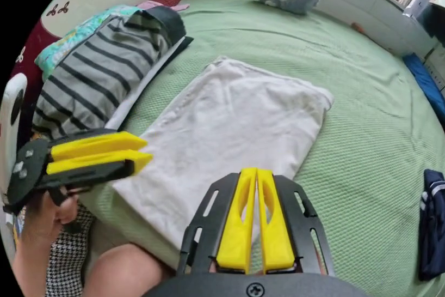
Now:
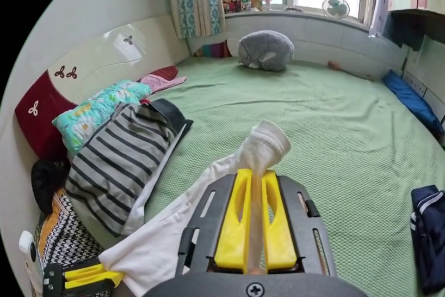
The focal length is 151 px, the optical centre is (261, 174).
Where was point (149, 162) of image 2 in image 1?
[129, 73]
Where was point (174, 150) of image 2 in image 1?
[165, 67]
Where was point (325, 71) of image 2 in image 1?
[348, 29]
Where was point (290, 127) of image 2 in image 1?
[311, 64]
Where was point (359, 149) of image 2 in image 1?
[383, 109]
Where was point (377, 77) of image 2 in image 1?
[399, 54]
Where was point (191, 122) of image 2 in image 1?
[190, 39]
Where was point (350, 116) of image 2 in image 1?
[373, 76]
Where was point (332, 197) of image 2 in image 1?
[357, 148]
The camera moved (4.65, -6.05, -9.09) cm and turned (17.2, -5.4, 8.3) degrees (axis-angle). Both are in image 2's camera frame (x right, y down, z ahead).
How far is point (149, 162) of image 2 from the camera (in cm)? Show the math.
Match in image 1: (129, 73)
Lens distortion: too large to triangulate
Depth: about 35.4 cm
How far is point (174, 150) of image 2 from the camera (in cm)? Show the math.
Match in image 1: (165, 67)
Lens distortion: too large to triangulate
Depth: about 50.1 cm
